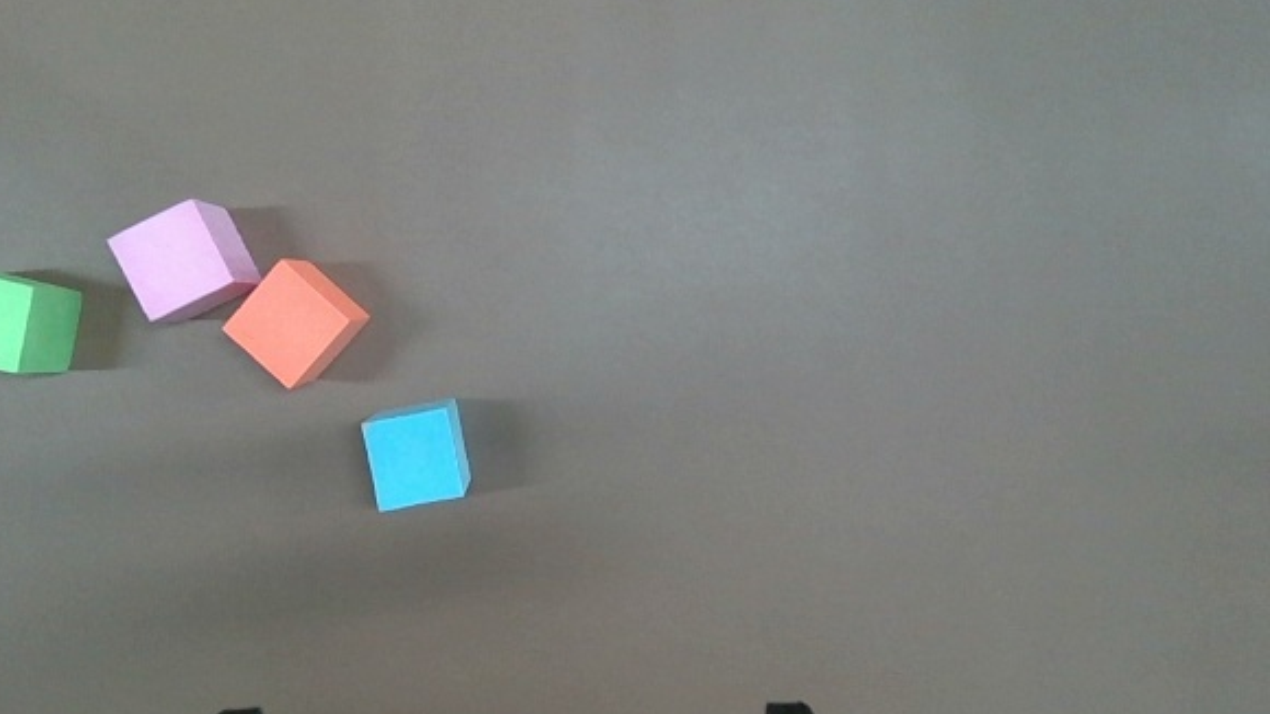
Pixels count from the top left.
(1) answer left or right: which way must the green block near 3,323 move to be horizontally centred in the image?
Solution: right
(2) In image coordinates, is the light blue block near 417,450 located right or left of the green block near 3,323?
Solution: right
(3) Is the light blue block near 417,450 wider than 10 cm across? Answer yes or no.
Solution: no
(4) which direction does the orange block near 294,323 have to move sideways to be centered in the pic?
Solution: right
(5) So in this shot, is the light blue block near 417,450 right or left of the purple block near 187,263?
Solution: right
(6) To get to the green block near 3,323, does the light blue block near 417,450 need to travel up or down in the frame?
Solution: up
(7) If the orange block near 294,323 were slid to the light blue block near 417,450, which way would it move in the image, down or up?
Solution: down
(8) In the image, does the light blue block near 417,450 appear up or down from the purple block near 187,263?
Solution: down
